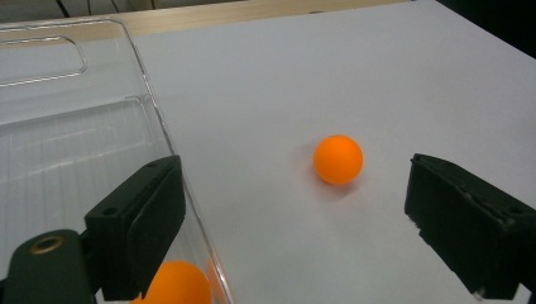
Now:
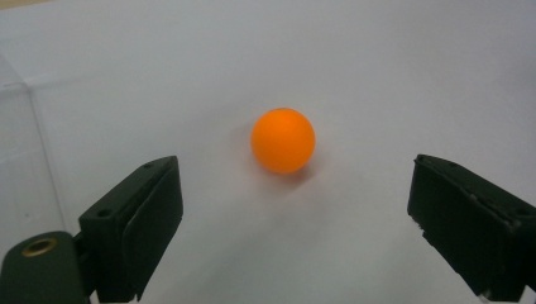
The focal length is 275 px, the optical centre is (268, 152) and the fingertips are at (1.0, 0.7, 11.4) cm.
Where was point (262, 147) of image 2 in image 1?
[321, 163]
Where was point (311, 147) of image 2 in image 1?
[359, 166]
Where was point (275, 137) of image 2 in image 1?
[335, 155]
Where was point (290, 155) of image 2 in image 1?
[345, 170]
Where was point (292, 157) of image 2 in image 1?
[344, 173]
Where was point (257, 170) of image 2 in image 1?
[314, 180]
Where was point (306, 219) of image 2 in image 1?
[352, 222]
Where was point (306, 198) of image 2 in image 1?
[352, 206]
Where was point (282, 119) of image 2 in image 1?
[339, 143]
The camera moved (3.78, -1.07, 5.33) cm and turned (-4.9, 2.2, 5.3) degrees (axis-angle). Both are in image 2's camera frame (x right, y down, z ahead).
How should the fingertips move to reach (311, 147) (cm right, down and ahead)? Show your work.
In image 1: (359, 166)
Lens distortion: small
Corrected for the turn = (359, 166) rotated by (4.9, -2.2, -5.3) degrees = (347, 135)
Disparity in x = 347 - 311 = 36 px
Pixels from centre = 347 - 268 = 79 px
Depth = (focal length * move right - pixels from centre * move ahead) / disparity = (275 * 3.78 - 79 * 5.33) / 36 = (1039.5 - 421.07) / 36 = 618.43 / 36 = 17.2 cm
Right of the camera = (x - centre x) * depth / focal length = (311 - 268) * 17.2 / 275 = 2.7 cm
Down from the camera = (y - centre y) * depth / focal length = (147 - 152) * 17.2 / 275 = -0.3 cm
From the fingertips = (right, down, depth) - fingertips = (2.7, -0.3, 17.2) - (1.0, 0.7, 11.4) = (1.7, -1.0, 5.8) cm
Between the fingers? no
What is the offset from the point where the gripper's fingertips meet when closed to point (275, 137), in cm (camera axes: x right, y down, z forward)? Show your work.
In image 1: (335, 155)
Lens distortion: small
Corrected for the turn = (335, 155) rotated by (4.9, -2.2, -5.3) degrees = (323, 126)
Disparity in x = 323 - 275 = 48 px
Pixels from centre = 323 - 268 = 55 px
Depth = (focal length * move right - pixels from centre * move ahead) / disparity = (275 * 3.78 - 55 * 5.33) / 48 = (1039.5 - 293.15) / 48 = 746.35 / 48 = 15.5 cm
Right of the camera = (x - centre x) * depth / focal length = (275 - 268) * 15.5 / 275 = 0.4 cm
Down from the camera = (y - centre y) * depth / focal length = (137 - 152) * 15.5 / 275 = -0.8 cm
From the fingertips = (right, down, depth) - fingertips = (0.4, -0.8, 15.5) - (1.0, 0.7, 11.4) = (-0.6, -1.5, 4.1) cm
Between the fingers? no
